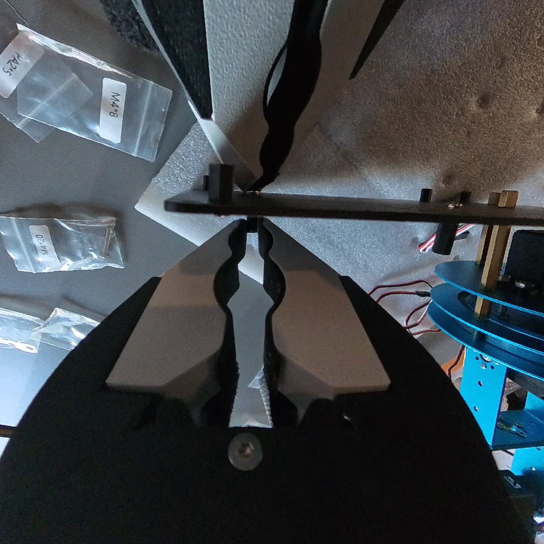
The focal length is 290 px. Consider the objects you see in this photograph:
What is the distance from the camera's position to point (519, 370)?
0.144 metres

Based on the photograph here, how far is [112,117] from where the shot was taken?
135 mm

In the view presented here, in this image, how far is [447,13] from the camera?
147 millimetres

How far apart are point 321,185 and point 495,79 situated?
0.119 m

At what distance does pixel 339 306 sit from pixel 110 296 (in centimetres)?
18.2

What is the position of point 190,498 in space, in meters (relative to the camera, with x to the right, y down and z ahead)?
(-0.013, 0.034, 0.047)

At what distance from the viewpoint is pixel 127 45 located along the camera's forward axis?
12.2cm

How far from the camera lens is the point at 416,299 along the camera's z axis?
294 millimetres

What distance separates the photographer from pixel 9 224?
0.511 feet

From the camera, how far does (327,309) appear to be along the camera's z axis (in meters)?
0.086

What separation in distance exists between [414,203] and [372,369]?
7.7cm

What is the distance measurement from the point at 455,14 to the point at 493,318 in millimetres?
163

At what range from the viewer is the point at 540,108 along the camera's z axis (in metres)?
0.198

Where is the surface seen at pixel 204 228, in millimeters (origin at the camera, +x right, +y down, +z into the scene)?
(-45, -30, 187)

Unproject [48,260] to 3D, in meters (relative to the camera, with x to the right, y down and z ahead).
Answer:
(-0.140, -0.008, 0.173)

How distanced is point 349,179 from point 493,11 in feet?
0.363

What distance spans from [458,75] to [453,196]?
87mm

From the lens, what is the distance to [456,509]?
4.9 centimetres
